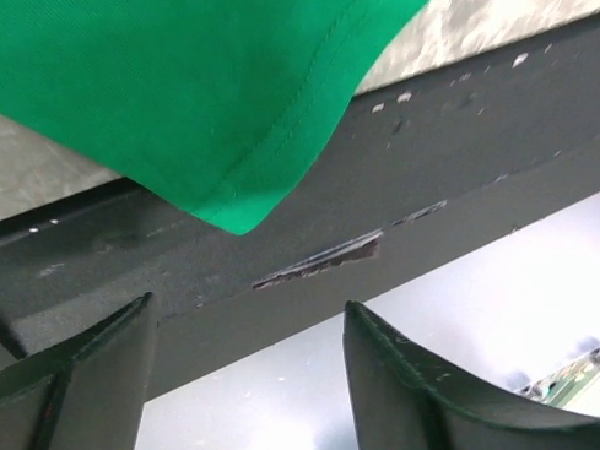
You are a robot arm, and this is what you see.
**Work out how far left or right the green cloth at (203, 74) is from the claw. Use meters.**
Estimate: 0.013 m left.

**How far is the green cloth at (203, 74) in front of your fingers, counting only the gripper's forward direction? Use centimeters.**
About 4.0 cm, forward only.

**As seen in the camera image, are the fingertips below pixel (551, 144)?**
Yes.

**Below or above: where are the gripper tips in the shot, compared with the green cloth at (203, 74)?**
The gripper tips appear below the green cloth at (203, 74) in the shot.

